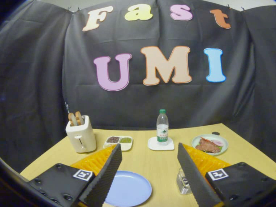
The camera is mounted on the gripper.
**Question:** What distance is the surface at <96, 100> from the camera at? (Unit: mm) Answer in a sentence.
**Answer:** Measured from the camera, the surface at <96, 100> is 876 mm away.

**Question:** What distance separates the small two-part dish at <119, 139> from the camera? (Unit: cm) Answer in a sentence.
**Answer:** Along the camera's viewing axis, the small two-part dish at <119, 139> is 65.6 cm out.

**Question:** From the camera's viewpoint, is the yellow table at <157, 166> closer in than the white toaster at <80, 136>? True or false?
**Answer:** true

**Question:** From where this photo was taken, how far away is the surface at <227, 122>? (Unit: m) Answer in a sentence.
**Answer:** The depth of the surface at <227, 122> is 0.733 m.

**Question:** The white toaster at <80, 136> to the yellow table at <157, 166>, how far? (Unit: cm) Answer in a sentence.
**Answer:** The distance separating the white toaster at <80, 136> and the yellow table at <157, 166> is roughly 38.8 cm.

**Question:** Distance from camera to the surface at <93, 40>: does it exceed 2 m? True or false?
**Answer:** false

